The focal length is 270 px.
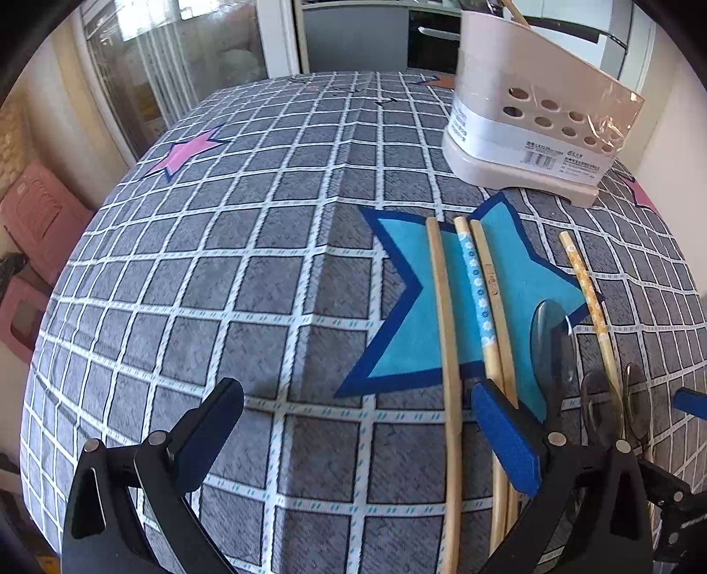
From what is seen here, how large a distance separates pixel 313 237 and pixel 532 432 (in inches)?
5.70

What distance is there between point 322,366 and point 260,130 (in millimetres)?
262

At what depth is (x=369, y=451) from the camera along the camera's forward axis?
3.98 inches

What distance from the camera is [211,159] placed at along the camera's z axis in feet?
0.713

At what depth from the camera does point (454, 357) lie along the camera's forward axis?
0.385ft

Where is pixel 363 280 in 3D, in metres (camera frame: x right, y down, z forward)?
(0.004, -0.011, 0.141)

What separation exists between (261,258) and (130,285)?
0.362 feet

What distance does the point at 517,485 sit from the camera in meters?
0.059

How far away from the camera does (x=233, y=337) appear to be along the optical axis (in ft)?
0.419

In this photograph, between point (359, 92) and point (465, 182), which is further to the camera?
point (359, 92)

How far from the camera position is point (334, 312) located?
0.434 feet

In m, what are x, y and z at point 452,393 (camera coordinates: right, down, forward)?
(0.042, 0.040, 0.110)

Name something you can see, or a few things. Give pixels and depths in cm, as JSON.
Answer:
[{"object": "plain wooden chopstick", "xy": [446, 353], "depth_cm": 11.8}]

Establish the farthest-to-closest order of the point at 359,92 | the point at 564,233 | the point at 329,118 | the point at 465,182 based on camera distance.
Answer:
the point at 359,92 → the point at 329,118 → the point at 465,182 → the point at 564,233

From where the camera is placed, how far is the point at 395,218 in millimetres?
162

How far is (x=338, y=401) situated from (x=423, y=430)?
0.039 metres

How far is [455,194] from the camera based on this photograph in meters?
0.173

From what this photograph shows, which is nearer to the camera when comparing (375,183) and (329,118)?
(375,183)
